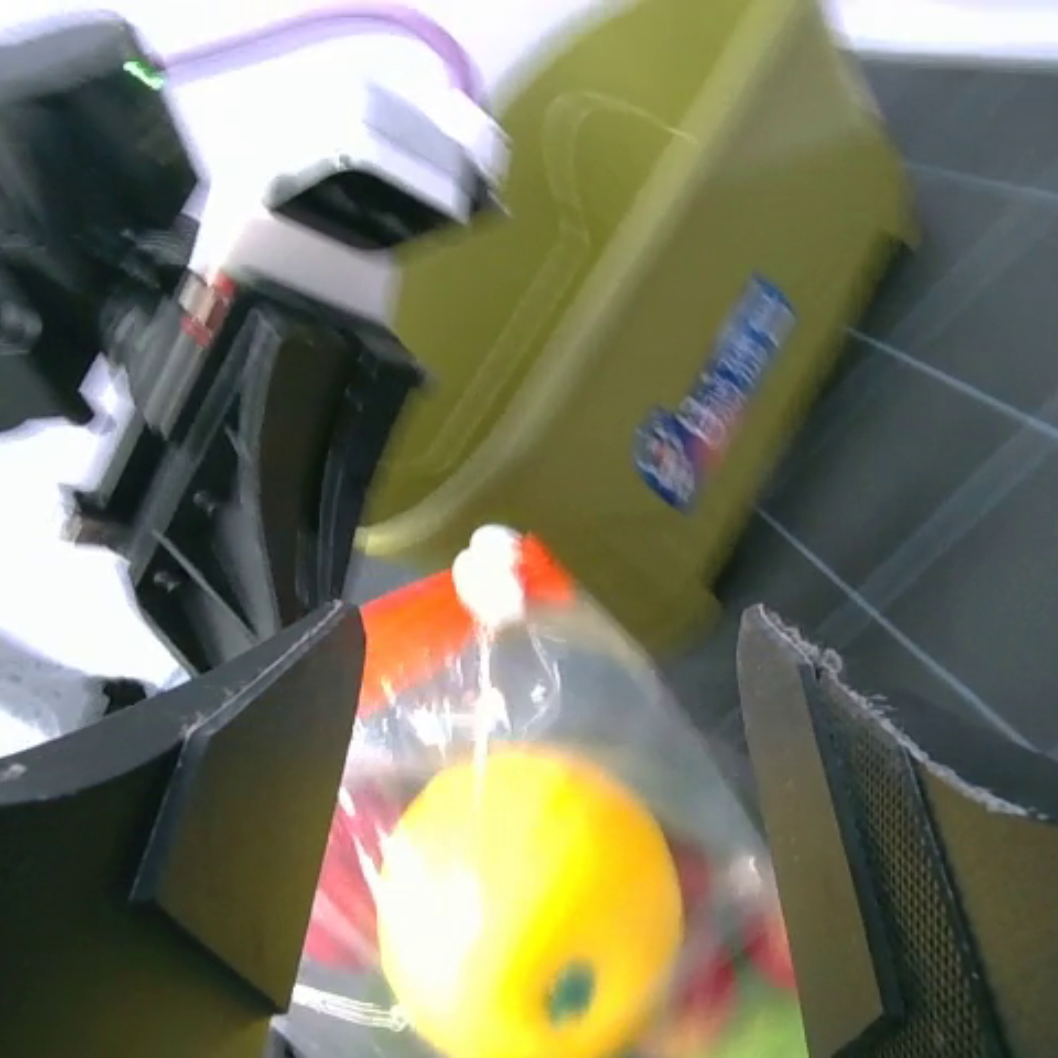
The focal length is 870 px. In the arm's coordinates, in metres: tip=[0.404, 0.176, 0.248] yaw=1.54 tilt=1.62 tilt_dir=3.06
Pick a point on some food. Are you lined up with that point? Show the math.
Food: pixel (530, 915)
Where the gripper would land, going straight down: (1000, 971)
Error right in the picture ≈ -0.056 m
Error up in the picture ≈ -0.018 m (measured in the arm's xy plane; from this camera angle, the point appears above the landing spot)
Picture right, in the arm's axes = (cos(yaw), sin(yaw)) = (cos(1.54), sin(1.54)) = (0.031, 1.000)
Picture up, in the arm's axes = (-sin(yaw), cos(yaw)) = (-1.000, 0.031)
Move = error right · picture right + error up · picture up = -0.056 · (0.031, 1.000) + (-0.018) · (-1.000, 0.031) = (0.016, -0.057) m
New position = tip + move = (0.404, 0.176) + (0.016, -0.057) = (0.420, 0.119) m
Distance to move = √(0.016² + (-0.057)²) = 0.059 m
Lined up (within 0.02 m)? 0.059 ≥ 0.02, so no
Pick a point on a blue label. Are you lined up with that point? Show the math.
Blue label: pixel (682, 441)
Where the gripper would land, going straight down: (1000, 971)
Error right in the picture ≈ -0.040 m
Error up in the picture ≈ 0.211 m
Picture right, in the arm's axes = (cos(yaw), sin(yaw)) = (cos(1.54), sin(1.54)) = (0.031, 1.000)
Picture up, in the arm's axes = (-sin(yaw), cos(yaw)) = (-1.000, 0.031)
Move = error right · picture right + error up · picture up = -0.040 · (0.031, 1.000) + 0.211 · (-1.000, 0.031) = (-0.212, -0.033) m
New position = tip + move = (0.404, 0.176) + (-0.212, -0.033) = (0.192, 0.143) m
Distance to move = √((-0.212)² + (-0.033)²) = 0.215 m
Lined up (within 0.02 m)? 0.215 ≥ 0.02, so no
